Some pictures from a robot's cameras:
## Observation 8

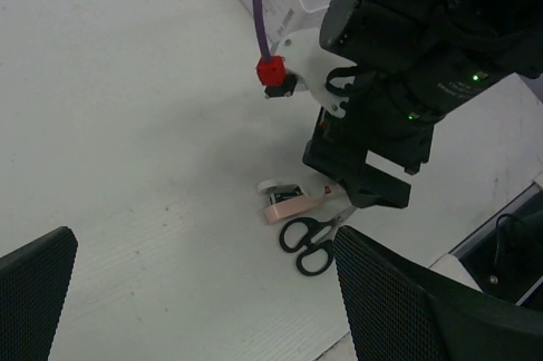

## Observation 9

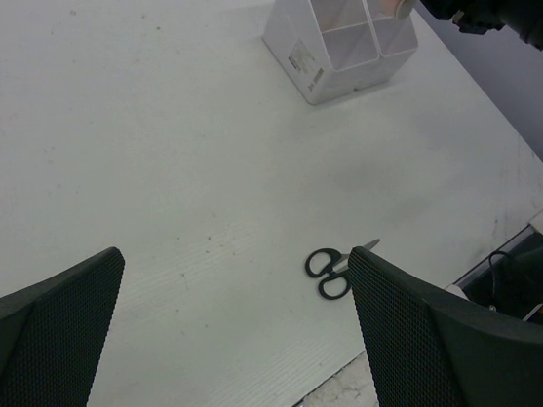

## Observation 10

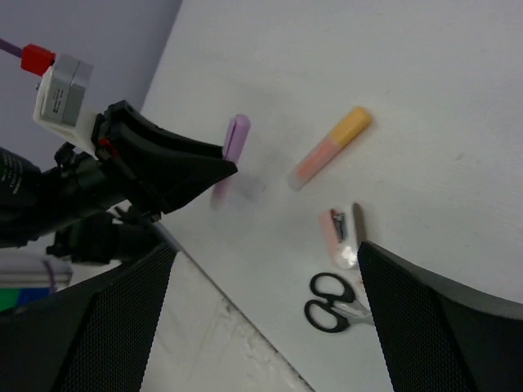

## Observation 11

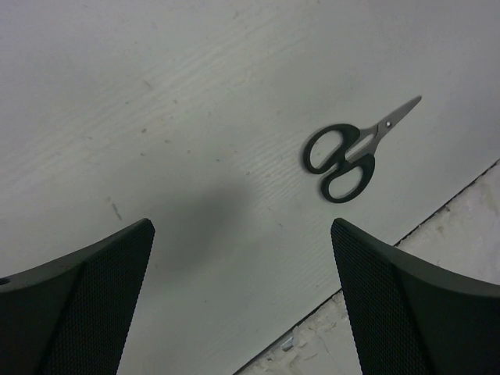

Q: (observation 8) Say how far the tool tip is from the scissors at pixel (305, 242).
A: 0.303 m
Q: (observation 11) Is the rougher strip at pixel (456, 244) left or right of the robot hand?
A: Right
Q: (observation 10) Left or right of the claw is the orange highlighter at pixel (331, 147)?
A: Right
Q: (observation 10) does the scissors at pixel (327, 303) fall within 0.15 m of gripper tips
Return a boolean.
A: False
